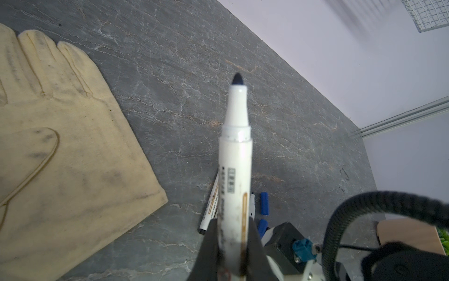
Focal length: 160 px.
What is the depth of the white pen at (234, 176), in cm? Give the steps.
True span ≈ 1.2 cm
Endpoints: (219, 175), (250, 177)
Apparent span = sqrt((250 - 219)^2 + (177 - 175)^2) = 31 px
Depth = focal length * true span / apparent span = 160 * 1.2 / 31 = 6.2 cm
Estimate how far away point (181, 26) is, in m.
0.329
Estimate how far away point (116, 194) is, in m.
0.173
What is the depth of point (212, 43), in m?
0.364
